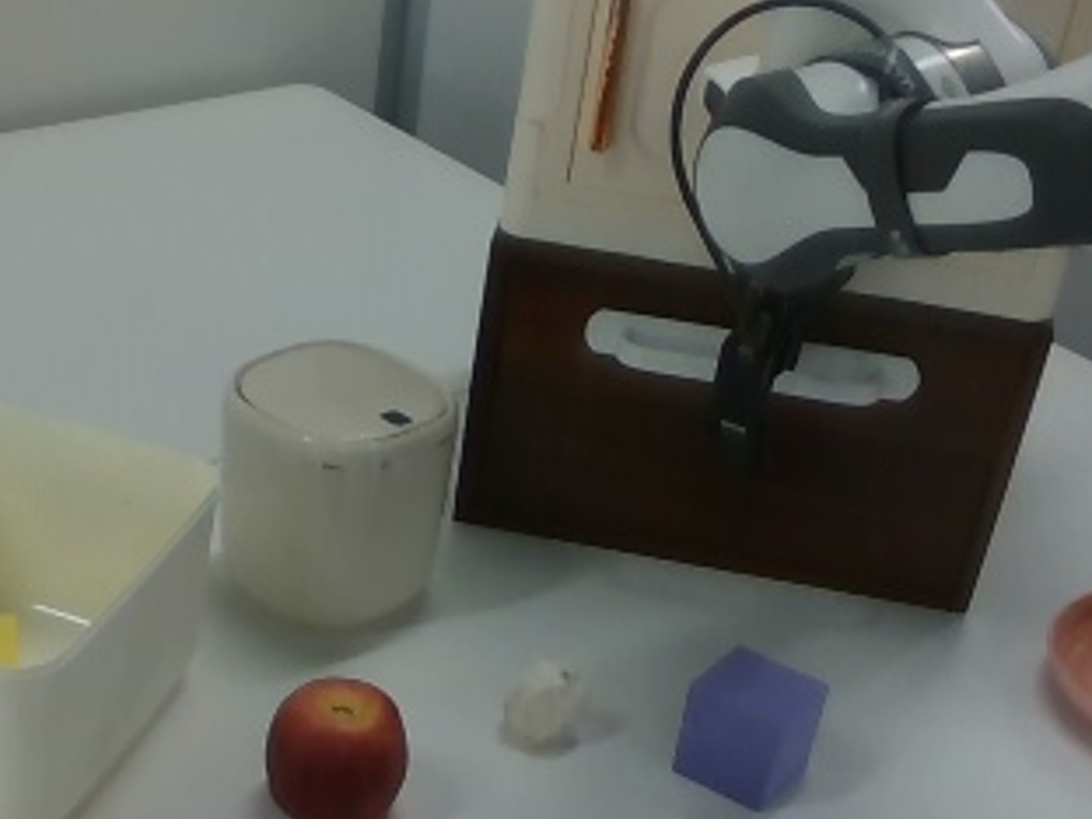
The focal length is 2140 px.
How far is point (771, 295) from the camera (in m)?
1.185
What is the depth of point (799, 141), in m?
0.951
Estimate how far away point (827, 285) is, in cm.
117.7
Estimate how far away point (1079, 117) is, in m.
0.826
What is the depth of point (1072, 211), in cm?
83.8
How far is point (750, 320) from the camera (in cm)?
120.0
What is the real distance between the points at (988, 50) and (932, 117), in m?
0.135
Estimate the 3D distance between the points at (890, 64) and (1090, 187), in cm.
18.9
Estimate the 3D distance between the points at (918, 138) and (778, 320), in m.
0.306
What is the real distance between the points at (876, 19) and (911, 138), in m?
0.159
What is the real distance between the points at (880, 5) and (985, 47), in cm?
5.6
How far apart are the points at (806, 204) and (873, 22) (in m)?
0.132
